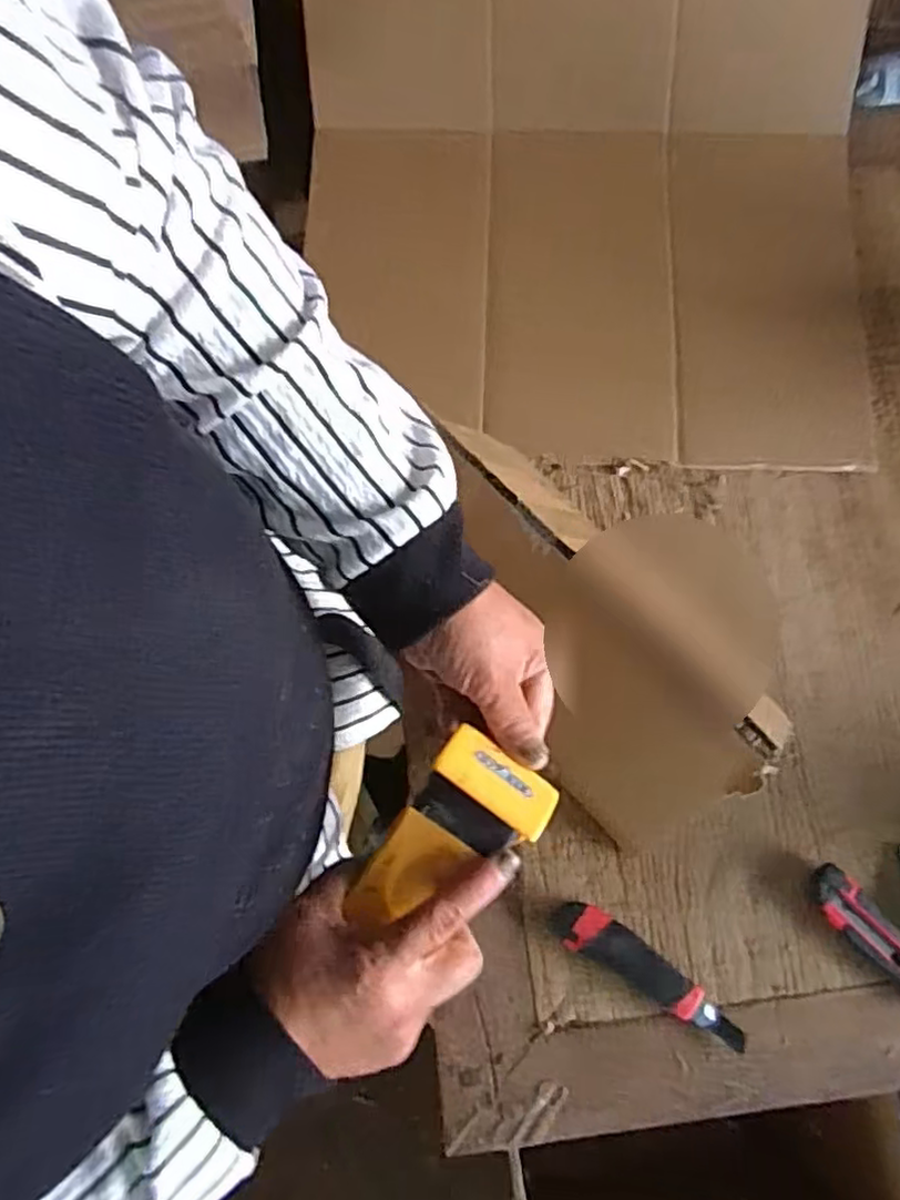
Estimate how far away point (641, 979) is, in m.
0.626
